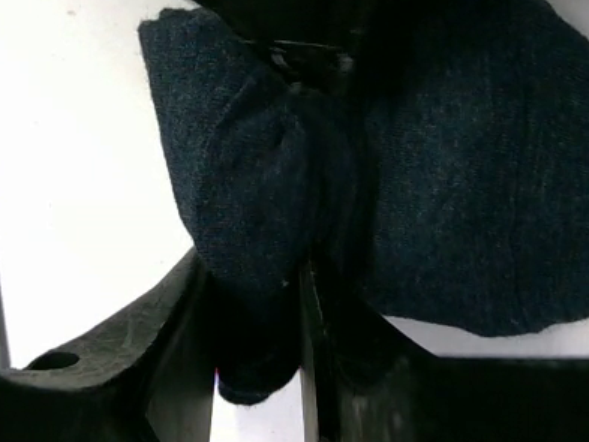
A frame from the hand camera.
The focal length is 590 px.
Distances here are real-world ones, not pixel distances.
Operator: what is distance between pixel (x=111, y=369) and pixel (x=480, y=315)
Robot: ~3.5 inches
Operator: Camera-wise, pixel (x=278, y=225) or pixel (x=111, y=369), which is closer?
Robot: pixel (x=111, y=369)
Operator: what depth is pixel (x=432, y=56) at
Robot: ~4.8 inches
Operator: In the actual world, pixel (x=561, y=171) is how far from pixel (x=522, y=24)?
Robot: ~1.2 inches
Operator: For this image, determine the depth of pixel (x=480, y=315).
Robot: ~5.3 inches
